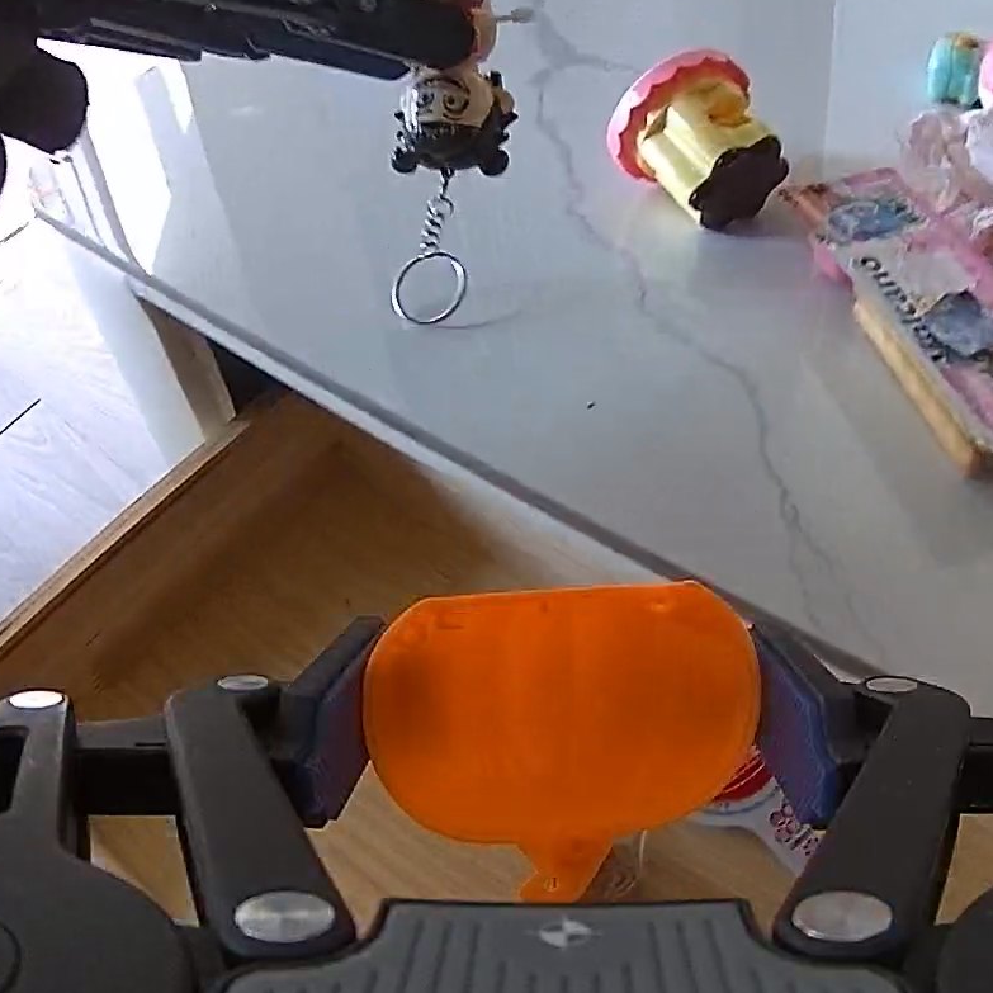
Query: will need to grip the small figure toy located at column 681, row 128, how wide is it
A) 1.0 cm
B) 5.7 cm
C) 1.8 cm
D) 3.2 cm
Result: B
